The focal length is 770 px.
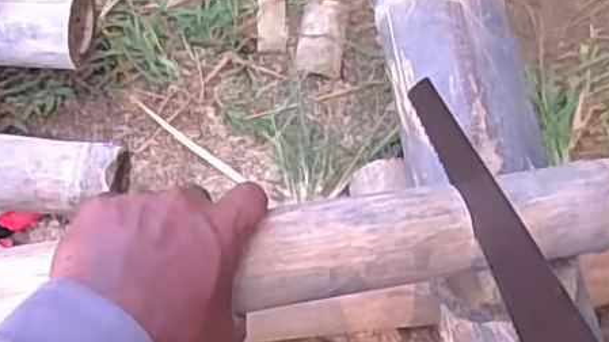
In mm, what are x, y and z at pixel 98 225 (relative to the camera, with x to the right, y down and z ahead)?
(-103, 28, 380)

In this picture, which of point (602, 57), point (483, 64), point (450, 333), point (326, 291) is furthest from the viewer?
point (602, 57)

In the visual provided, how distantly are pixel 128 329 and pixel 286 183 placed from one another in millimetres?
388

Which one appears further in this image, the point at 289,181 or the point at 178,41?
the point at 178,41

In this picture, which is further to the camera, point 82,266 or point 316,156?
point 316,156

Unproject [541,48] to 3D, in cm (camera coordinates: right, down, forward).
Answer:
(23.6, -12.3, 78.4)

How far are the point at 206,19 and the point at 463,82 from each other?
36.4 cm

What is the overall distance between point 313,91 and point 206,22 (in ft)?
0.470

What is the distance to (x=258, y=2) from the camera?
84.0 cm

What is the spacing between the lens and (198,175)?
28.98 inches

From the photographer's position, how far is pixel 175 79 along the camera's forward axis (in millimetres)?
791

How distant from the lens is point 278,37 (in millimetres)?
821

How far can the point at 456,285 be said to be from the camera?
546 millimetres

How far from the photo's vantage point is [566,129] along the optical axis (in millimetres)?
731

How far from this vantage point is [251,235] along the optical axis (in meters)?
0.408

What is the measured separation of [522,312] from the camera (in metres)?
0.406

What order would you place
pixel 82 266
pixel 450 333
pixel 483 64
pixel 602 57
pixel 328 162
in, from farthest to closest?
1. pixel 602 57
2. pixel 328 162
3. pixel 483 64
4. pixel 450 333
5. pixel 82 266

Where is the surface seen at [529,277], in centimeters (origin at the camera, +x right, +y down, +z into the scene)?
(11.2, 5.3, 39.3)

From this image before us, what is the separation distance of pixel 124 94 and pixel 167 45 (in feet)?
0.232

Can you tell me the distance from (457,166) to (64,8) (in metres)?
0.375

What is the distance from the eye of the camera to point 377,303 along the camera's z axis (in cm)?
57.3

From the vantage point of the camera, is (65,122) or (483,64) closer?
(483,64)

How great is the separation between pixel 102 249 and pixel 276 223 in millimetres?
102
